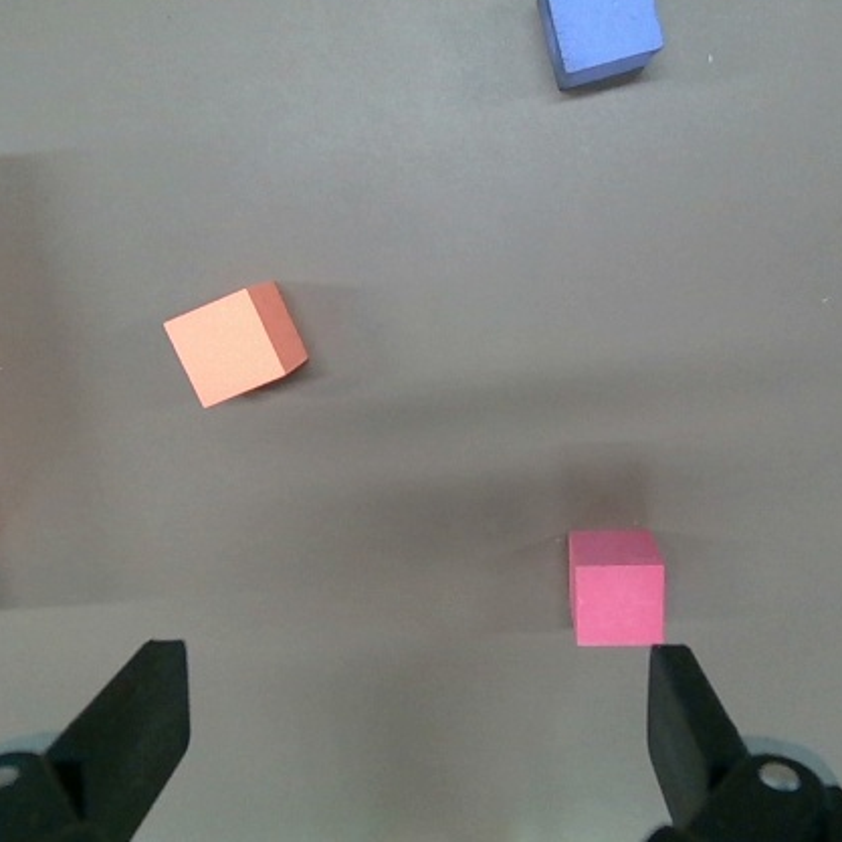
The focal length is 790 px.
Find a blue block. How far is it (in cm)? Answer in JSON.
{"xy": [596, 3], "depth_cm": 44.6}
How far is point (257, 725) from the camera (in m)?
0.619
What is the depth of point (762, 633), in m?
0.586
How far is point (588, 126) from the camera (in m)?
0.517
